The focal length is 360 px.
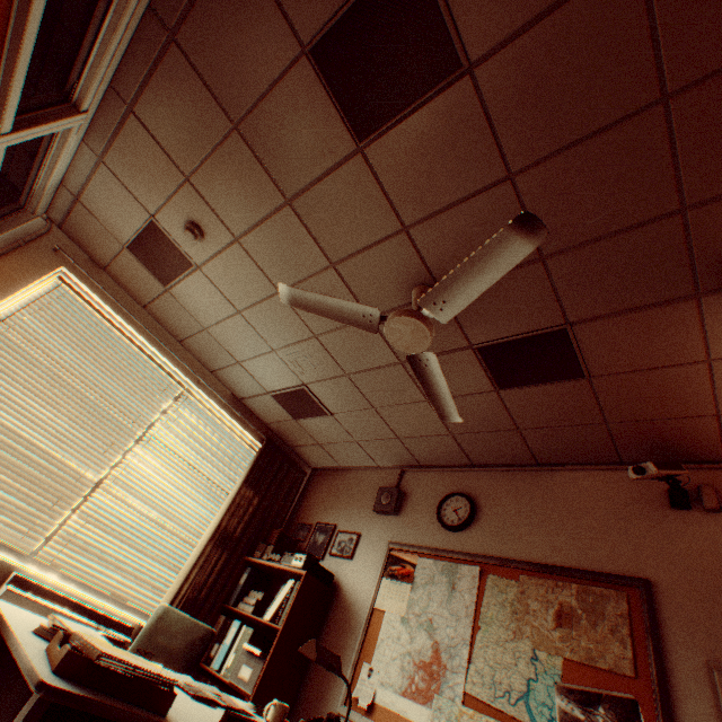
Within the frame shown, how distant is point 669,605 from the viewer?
241 centimetres

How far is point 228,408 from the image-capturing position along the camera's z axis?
484cm

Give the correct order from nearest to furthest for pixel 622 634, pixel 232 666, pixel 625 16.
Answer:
pixel 625 16 < pixel 622 634 < pixel 232 666

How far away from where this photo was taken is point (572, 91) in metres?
1.66

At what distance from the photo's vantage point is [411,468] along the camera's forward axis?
4520 mm

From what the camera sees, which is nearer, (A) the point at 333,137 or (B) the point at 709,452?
(A) the point at 333,137

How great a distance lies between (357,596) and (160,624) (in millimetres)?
1793

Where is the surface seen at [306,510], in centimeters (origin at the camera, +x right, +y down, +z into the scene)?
(-77, 211, 510)

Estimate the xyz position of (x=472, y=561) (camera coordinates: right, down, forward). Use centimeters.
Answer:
(102, 184, 332)

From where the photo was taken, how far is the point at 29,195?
3404mm

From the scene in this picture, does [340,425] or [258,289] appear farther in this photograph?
[340,425]

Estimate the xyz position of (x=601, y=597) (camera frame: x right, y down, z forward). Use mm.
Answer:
(1744, 1711, 2613)

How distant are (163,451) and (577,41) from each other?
16.1 ft

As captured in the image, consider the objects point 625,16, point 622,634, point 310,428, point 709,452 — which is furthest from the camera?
point 310,428

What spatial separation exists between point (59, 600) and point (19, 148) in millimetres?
3987

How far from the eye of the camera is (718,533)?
2.54 metres

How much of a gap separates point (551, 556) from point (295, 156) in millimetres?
3633

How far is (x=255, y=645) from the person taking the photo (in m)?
3.50

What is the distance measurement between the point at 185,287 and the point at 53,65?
5.86 ft

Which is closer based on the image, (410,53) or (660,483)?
(410,53)

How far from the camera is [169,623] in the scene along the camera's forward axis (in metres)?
3.06

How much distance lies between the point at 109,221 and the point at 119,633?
3867 mm

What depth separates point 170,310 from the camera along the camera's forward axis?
13.4 ft
